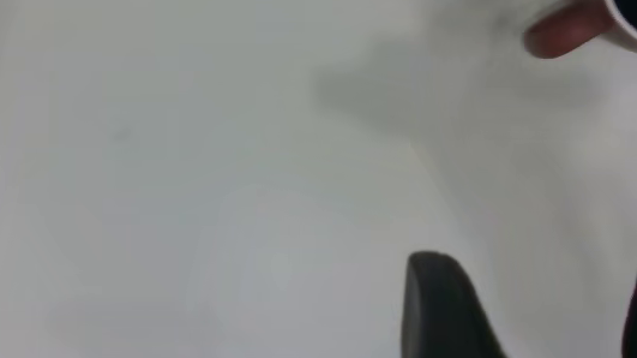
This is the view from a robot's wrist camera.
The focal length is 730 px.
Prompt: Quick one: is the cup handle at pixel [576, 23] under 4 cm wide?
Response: Yep

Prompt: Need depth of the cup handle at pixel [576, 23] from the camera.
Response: 380 mm

